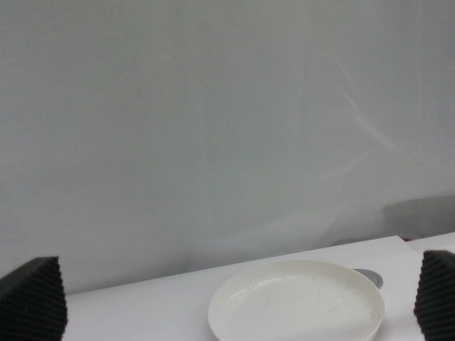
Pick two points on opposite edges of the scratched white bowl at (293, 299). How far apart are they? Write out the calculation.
True size ≈ 18.8 cm
Opposite edges: (211, 300), (382, 300)
Apparent size = 382 - 211 = 171 px
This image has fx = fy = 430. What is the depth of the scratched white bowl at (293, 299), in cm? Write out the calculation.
Distance = focal length × true size / apparent size = 430 × 18.8 / 171 = 47.3 cm
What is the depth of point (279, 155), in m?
0.620
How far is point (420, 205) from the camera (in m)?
0.695
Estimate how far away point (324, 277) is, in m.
0.530
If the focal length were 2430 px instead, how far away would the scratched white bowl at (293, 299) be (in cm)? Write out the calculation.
Distance = focal length × true size / apparent size = 2430 × 18.8 / 171 = 267.2 cm
